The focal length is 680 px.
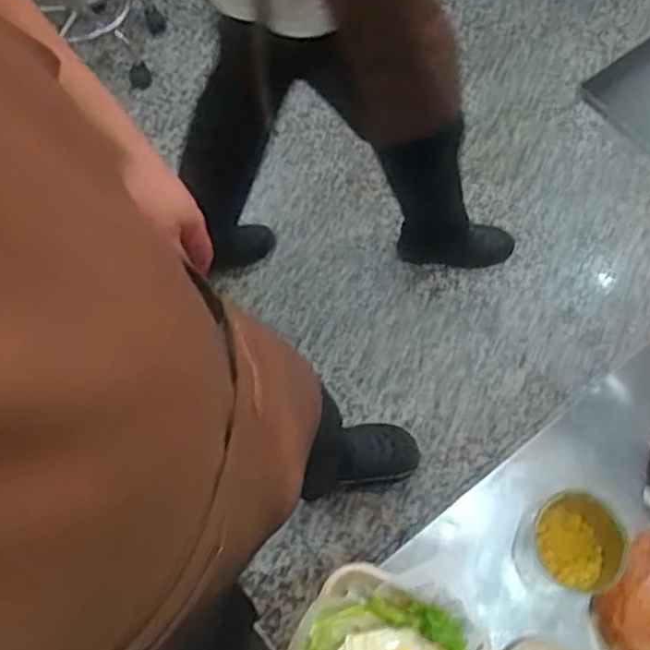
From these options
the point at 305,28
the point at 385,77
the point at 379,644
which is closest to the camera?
the point at 379,644

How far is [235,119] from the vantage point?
115.1 cm

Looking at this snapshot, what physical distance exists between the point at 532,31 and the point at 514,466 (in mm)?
1719

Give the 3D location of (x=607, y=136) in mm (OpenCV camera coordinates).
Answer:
(743, -493, 1675)

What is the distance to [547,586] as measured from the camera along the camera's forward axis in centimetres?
57.0

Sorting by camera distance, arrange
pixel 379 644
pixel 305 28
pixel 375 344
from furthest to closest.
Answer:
pixel 375 344, pixel 305 28, pixel 379 644

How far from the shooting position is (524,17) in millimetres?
1918

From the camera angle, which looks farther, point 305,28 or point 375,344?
point 375,344

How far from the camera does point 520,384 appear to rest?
1495 millimetres

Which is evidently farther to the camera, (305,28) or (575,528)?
(305,28)

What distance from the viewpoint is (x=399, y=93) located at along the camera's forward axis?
0.977 m

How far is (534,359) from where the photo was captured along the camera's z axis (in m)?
1.533

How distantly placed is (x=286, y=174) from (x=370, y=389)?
637 millimetres

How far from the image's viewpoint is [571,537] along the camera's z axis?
57.4 cm

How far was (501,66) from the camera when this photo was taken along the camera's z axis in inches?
77.59

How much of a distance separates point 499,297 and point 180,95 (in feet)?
3.539

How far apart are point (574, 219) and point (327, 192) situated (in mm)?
642

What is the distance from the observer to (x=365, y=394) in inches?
59.61

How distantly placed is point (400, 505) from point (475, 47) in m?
1.372

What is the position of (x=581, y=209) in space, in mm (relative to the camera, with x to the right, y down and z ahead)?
(665, -298, 1667)

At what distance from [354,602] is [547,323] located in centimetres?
113.5

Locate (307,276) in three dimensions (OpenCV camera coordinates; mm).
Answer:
(-27, -116, 1649)
